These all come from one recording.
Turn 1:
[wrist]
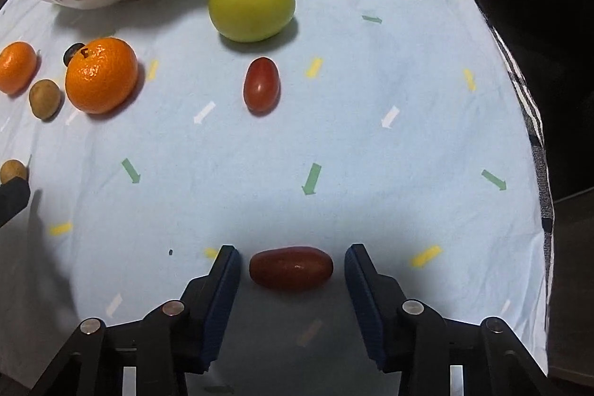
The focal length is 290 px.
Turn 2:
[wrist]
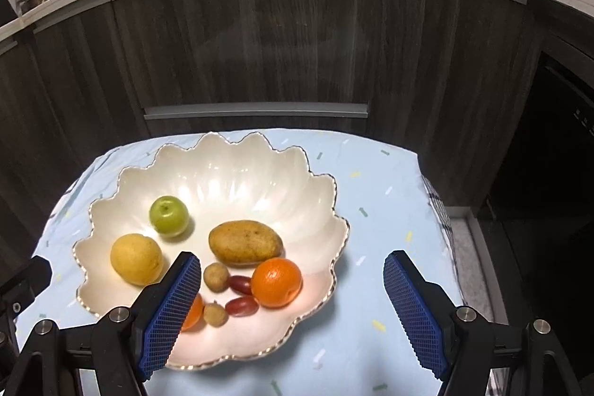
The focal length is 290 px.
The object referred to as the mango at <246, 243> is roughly 7.2cm long.
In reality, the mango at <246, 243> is 4.8cm wide.
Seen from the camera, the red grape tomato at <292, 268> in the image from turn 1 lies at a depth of 11.0cm.
